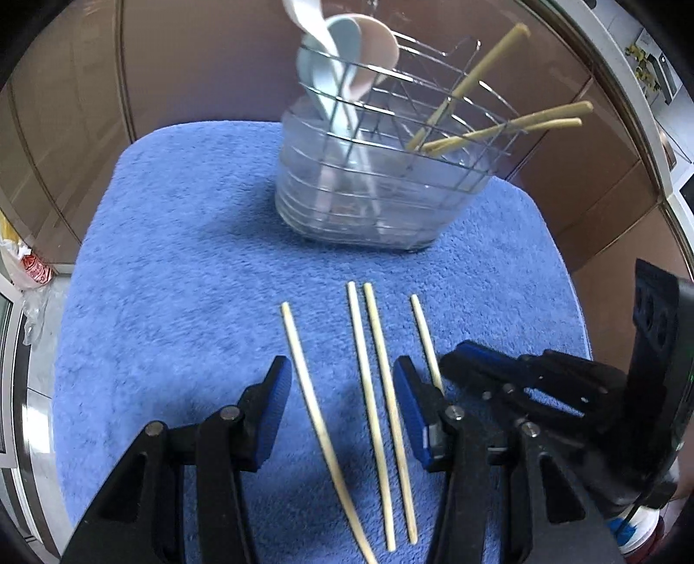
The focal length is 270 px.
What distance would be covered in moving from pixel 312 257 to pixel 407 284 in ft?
0.249

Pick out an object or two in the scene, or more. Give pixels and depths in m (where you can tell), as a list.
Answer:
- blue towel (173, 243): 0.166 m
- clear wire-framed utensil holder (373, 173)

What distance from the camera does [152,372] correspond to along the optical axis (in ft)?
0.417

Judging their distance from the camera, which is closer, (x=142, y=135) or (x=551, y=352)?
(x=551, y=352)

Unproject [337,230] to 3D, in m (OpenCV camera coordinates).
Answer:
(-0.005, -0.042, 0.181)

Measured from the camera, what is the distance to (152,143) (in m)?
0.202

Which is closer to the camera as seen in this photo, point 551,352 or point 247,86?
point 551,352

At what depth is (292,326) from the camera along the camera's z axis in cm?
16.3

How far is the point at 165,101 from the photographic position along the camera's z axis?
0.196 meters

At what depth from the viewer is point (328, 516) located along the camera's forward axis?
11.8cm

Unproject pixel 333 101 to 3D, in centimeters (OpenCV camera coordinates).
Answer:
(-0.5, -8.7, 9.9)

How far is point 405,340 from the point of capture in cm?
18.3

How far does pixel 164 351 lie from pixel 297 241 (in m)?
0.122

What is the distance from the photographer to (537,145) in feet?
0.918

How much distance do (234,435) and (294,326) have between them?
101mm

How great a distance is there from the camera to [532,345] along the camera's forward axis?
0.218 meters

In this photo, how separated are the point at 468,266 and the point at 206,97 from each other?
1.102 ft

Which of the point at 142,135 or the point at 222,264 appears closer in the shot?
the point at 222,264
